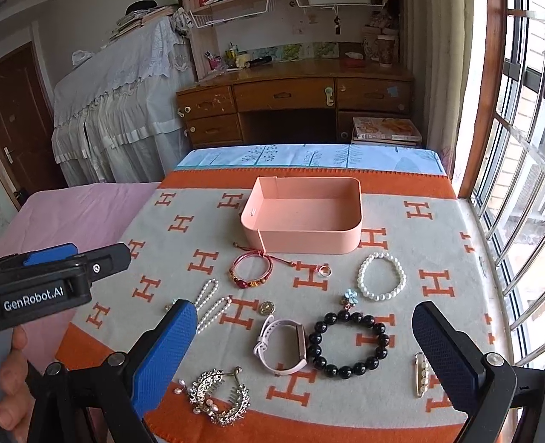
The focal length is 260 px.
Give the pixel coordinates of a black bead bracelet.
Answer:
(344, 371)

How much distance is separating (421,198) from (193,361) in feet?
1.483

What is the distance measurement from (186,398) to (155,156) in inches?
58.50

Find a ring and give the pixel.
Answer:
(324,272)

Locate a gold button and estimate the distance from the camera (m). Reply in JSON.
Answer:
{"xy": [267, 308], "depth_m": 0.321}

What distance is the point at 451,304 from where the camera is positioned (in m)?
0.269

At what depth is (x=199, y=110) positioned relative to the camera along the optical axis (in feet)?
4.242

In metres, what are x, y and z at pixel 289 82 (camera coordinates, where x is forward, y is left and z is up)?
(1.082, -0.061, 0.636)

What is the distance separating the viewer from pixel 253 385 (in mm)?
253

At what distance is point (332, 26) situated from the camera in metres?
1.246

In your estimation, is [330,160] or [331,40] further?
[331,40]

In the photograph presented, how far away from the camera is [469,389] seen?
5.2 centimetres

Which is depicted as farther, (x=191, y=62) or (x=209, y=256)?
(x=191, y=62)

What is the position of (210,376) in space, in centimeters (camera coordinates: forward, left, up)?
(26.5, 7.9, -18.0)

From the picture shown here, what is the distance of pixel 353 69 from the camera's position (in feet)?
3.416

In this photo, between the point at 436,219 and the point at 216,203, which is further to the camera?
the point at 216,203

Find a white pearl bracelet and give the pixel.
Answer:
(378, 295)

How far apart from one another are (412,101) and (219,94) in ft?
3.052

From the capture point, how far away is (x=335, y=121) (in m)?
1.163

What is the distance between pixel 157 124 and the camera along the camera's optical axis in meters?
1.314

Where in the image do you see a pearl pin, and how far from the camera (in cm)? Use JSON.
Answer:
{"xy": [421, 374], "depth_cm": 21.7}

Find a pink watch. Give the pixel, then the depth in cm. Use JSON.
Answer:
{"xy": [281, 365], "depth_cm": 26.6}

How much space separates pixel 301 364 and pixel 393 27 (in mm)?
1623
